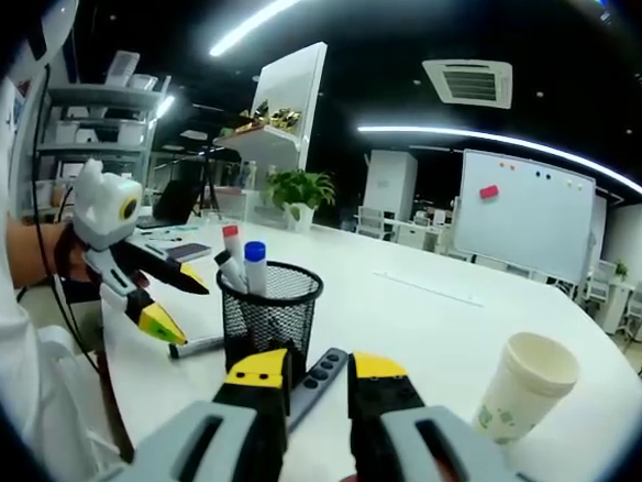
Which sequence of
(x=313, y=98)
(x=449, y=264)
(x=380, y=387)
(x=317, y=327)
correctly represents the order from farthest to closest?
(x=313, y=98)
(x=449, y=264)
(x=317, y=327)
(x=380, y=387)

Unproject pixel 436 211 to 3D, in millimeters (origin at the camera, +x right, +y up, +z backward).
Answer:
(2816, 711, -5103)

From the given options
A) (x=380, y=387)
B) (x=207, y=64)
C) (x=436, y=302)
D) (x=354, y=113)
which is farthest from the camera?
(x=354, y=113)

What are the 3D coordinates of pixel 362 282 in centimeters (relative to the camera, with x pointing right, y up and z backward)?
(9.4, -9.4, -51.5)

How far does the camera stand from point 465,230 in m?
1.13

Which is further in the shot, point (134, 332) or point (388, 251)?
point (388, 251)

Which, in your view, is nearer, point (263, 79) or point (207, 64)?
point (263, 79)

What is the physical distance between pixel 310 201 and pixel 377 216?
2.54m

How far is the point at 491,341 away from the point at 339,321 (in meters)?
0.26

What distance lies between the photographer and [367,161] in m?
6.00

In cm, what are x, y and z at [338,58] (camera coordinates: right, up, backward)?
(20.4, 224.0, -219.6)

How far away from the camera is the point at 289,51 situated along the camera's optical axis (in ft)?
7.02

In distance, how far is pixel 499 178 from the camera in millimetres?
968

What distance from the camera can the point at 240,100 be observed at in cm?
358.0

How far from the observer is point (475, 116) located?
2.58 m

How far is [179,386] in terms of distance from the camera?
0.471 feet

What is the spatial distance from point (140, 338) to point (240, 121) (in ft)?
4.19

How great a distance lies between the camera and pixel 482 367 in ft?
0.70

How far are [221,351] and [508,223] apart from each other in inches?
53.53

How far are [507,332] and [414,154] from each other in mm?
6289

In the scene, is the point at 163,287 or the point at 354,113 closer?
the point at 163,287

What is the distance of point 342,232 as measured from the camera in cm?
131.9

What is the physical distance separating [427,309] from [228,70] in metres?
3.85
